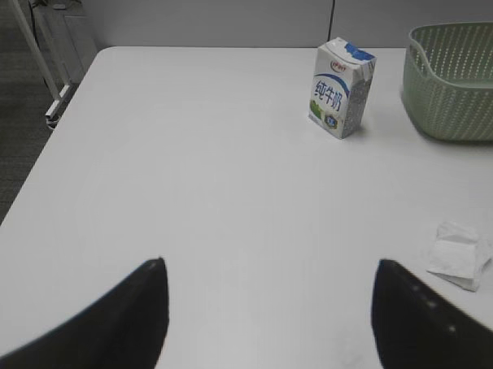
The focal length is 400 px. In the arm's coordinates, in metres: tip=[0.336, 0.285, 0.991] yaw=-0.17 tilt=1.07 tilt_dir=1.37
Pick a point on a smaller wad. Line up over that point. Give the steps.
Smaller wad: at (460, 256)
Going straight down, the gripper lands: below the picture
Error right in the picture ~ 0.196 m
Error up in the picture ~ 0.144 m
Picture right, in the arm's axes = (cos(yaw), sin(yaw)) = (cos(-0.17), sin(-0.17)) = (0.986, -0.169)
Picture up, in the arm's axes = (-sin(yaw), cos(yaw)) = (0.169, 0.986)
Move = error right * picture right + error up * picture up = 0.196 * (0.986, -0.169) + 0.144 * (0.169, 0.986) = (0.218, 0.109) m
Goal = tip + move = (0.336, 0.285) + (0.218, 0.109) = (0.554, 0.394) m
Distance to move = sqrt(0.218**2 + 0.109**2) = 0.244 m
Lined up to begin with (within 0.02 m)? 0.244 >= 0.02, so no
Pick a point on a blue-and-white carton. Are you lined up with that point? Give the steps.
Blue-and-white carton: at (340, 87)
Going straight down, the gripper lands: below the picture
Error right in the picture ~ 0.096 m
Error up in the picture ~ 0.344 m
Picture right, in the arm's axes = (cos(yaw), sin(yaw)) = (cos(-0.17), sin(-0.17)) = (0.986, -0.169)
Picture up, in the arm's axes = (-sin(yaw), cos(yaw)) = (0.169, 0.986)
Move = error right * picture right + error up * picture up = 0.096 * (0.986, -0.169) + 0.344 * (0.169, 0.986) = (0.153, 0.323) m
Goal = tip + move = (0.336, 0.285) + (0.153, 0.323) = (0.489, 0.608) m
Distance to move = sqrt(0.153**2 + 0.323**2) = 0.357 m
Lined up (within 0.02 m)? 0.357 >= 0.02, so no
